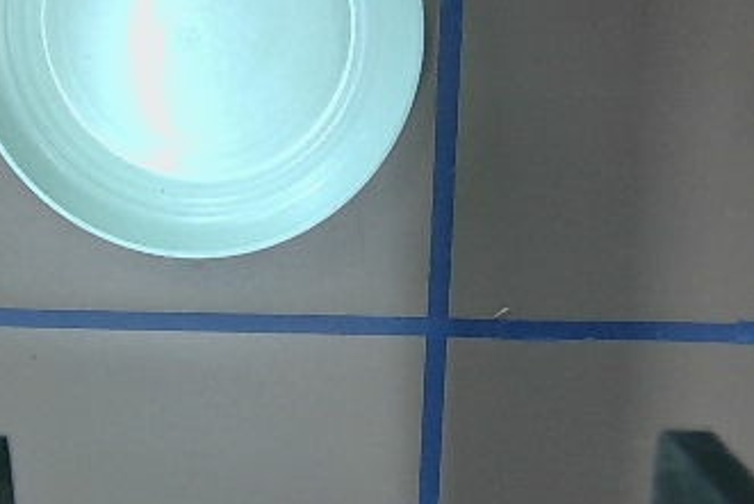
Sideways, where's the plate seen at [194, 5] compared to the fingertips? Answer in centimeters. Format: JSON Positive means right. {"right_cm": -4.6}
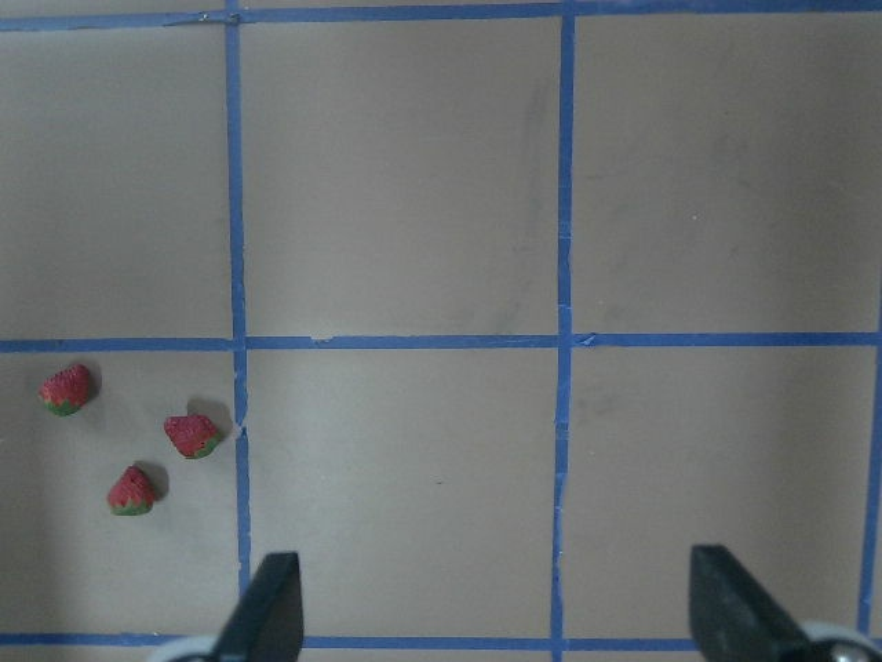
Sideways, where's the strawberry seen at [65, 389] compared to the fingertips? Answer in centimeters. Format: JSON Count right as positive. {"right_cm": -29.1}
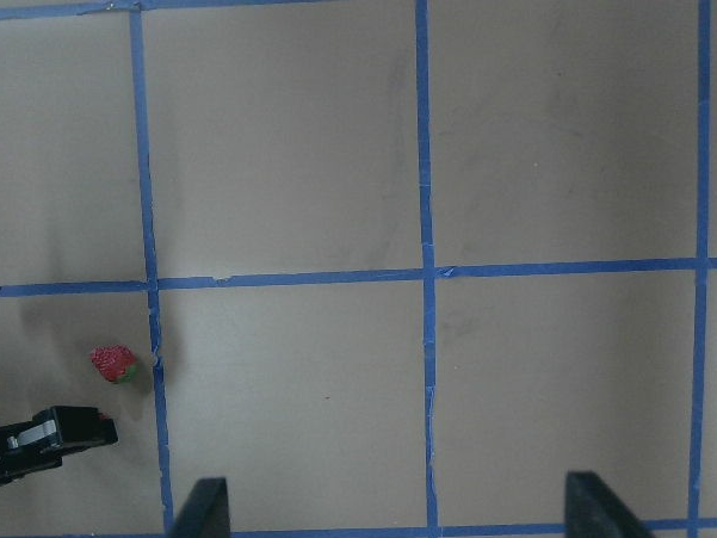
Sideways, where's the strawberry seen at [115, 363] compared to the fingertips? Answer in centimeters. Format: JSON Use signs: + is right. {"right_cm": -21.5}
